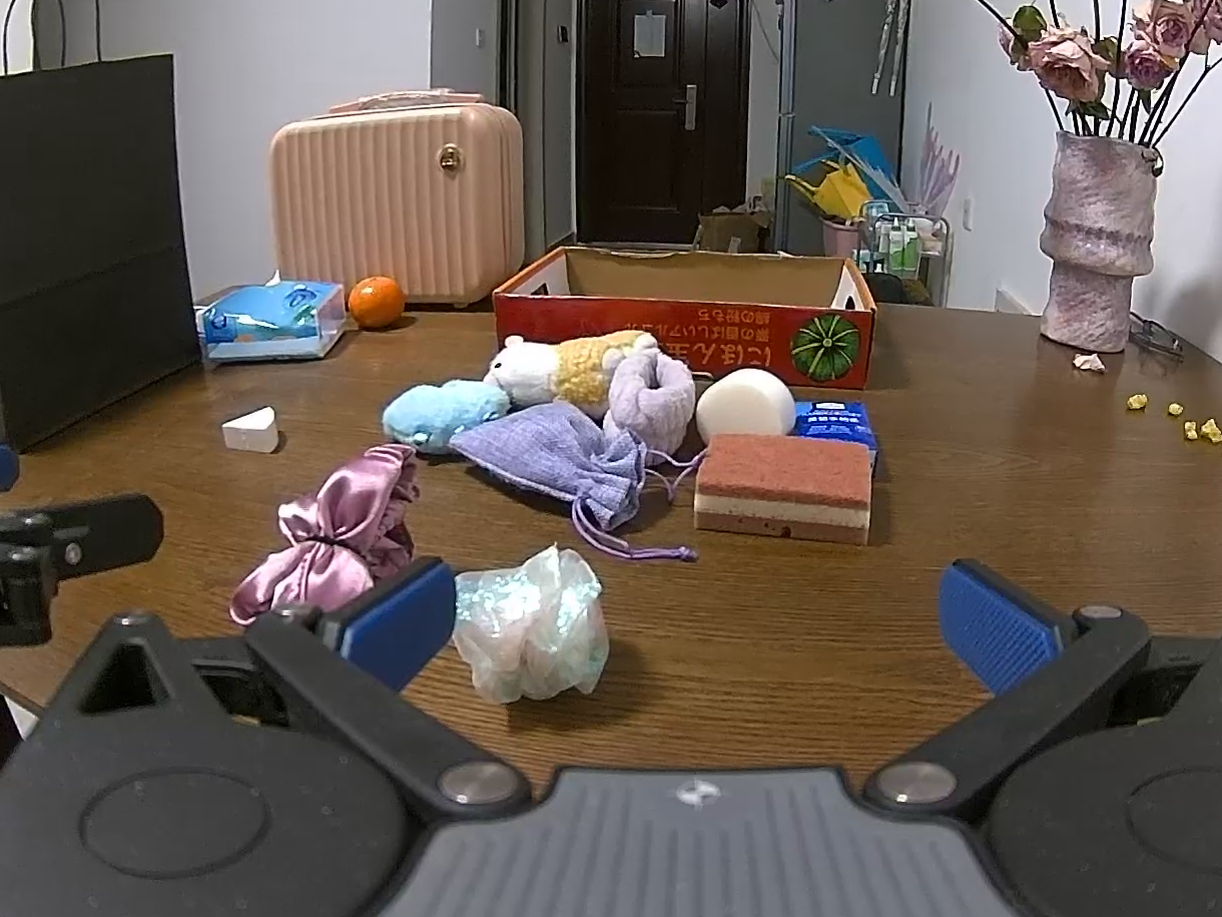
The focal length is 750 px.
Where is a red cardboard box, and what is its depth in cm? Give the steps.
Position in the image: (796, 319)
Opposite edges: (493, 299), (873, 326)
Size in pixels = √((873 - 493)² + (326 - 299)²) = 381 px
True size ≈ 32.7 cm
Depth = focal length × true size / size in pixels = 750 × 32.7 / 381 = 64.4 cm
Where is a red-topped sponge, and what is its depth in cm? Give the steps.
Position in the image: (785, 486)
Opposite edges: (696, 477), (871, 494)
Size in pixels = √((871 - 696)² + (494 - 477)²) = 176 px
True size ≈ 9.8 cm
Depth = focal length × true size / size in pixels = 750 × 9.8 / 176 = 41.8 cm
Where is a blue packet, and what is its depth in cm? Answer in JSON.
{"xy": [289, 319], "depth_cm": 65.8}
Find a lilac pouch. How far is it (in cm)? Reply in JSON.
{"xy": [546, 450], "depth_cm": 43.7}
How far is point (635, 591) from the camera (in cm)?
36.7
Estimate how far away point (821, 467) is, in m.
0.43
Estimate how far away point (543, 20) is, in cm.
404.6
